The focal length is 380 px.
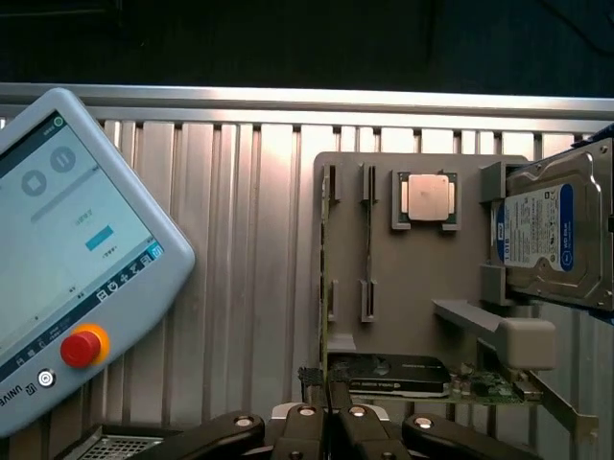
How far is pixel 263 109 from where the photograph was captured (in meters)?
0.381

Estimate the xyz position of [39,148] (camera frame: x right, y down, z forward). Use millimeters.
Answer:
(-243, -79, 340)

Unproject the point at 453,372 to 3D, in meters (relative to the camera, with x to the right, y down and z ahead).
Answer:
(0.124, 0.116, 0.316)

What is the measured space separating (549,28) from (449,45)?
1.122 feet

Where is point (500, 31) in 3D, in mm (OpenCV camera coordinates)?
(640, -671, 1231)

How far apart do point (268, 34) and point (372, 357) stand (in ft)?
3.915

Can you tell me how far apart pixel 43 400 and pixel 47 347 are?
0.048 m

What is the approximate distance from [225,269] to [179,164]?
0.381 ft

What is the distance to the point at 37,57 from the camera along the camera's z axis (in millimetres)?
1219

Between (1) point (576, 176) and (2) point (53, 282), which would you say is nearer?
(1) point (576, 176)

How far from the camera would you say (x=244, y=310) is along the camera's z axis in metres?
0.369

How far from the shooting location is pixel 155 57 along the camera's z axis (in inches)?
48.01

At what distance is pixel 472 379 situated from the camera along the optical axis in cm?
30.0

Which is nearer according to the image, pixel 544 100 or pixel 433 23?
pixel 544 100

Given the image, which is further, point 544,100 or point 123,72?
point 123,72

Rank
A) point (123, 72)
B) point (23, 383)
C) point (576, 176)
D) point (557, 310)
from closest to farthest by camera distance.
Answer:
1. point (576, 176)
2. point (23, 383)
3. point (557, 310)
4. point (123, 72)

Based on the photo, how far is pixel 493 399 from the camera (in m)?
0.284

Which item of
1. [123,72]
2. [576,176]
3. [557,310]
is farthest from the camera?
[123,72]

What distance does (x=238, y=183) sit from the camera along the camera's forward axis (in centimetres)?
37.5

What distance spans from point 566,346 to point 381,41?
3.714ft

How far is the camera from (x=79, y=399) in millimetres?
370

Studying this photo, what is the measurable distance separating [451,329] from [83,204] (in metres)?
0.359

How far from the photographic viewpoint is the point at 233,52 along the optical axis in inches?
48.07
